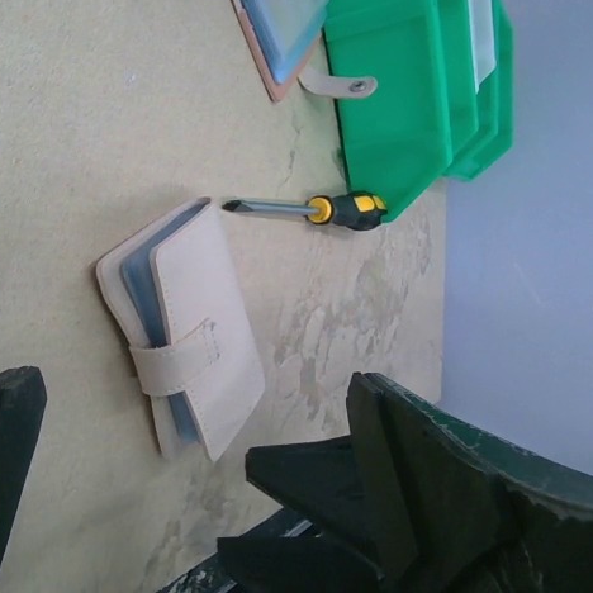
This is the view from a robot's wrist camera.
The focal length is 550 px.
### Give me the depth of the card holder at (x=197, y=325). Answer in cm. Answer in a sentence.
The card holder at (x=197, y=325) has a depth from the camera of 23.4 centimetres.

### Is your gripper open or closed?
It's open.

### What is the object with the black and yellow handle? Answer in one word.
Screwdriver

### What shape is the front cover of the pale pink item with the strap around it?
Rectangular

